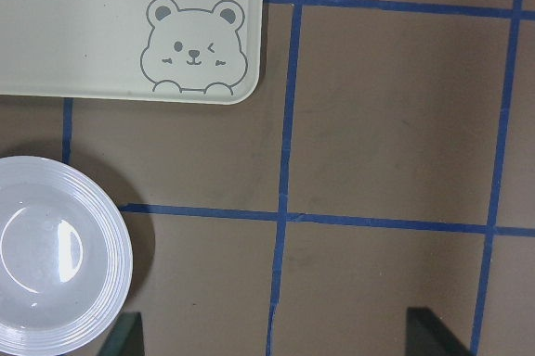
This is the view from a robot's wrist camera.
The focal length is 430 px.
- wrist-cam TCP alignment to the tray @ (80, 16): left 18.3 cm / up 18.2 cm
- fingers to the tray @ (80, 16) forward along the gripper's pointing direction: 32.2 cm
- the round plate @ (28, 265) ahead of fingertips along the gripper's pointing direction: 31.6 cm
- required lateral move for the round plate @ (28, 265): left
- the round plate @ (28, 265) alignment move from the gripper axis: left 25.1 cm / down 9.2 cm
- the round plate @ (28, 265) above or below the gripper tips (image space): above
